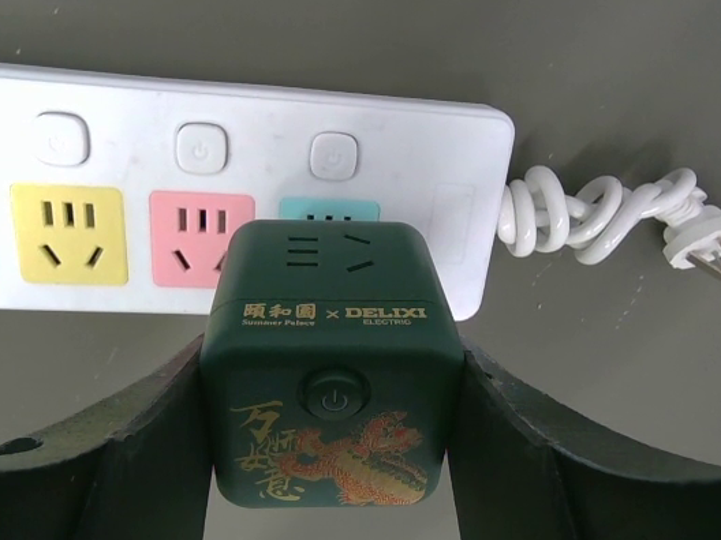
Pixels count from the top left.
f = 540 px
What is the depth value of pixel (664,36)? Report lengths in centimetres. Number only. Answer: 19.9
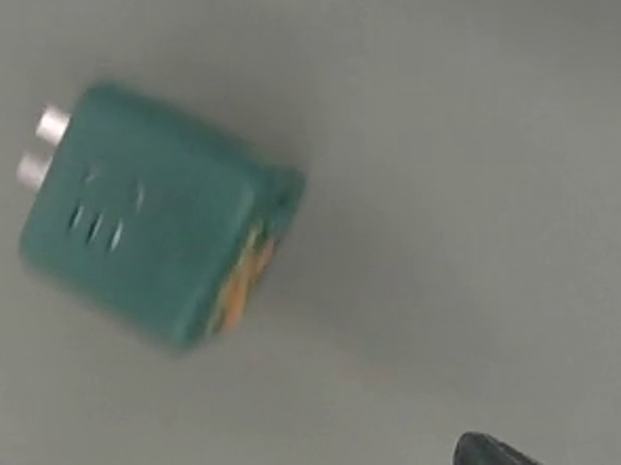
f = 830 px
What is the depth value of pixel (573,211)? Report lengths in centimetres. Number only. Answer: 25.3
